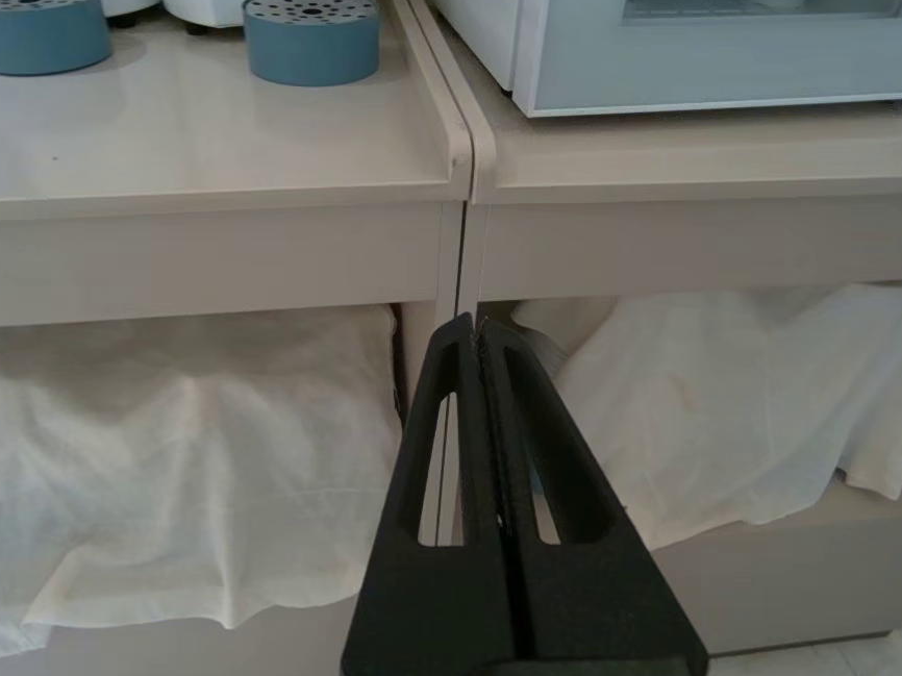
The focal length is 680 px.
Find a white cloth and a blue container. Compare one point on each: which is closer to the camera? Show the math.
White cloth: at (100, 474), depth ≈ 71.7 cm
Blue container: at (314, 26), depth ≈ 55.0 cm
Depths: 55.0 < 71.7
Closer: blue container
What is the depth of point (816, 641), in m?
1.13
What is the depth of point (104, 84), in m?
0.57
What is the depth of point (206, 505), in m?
0.73
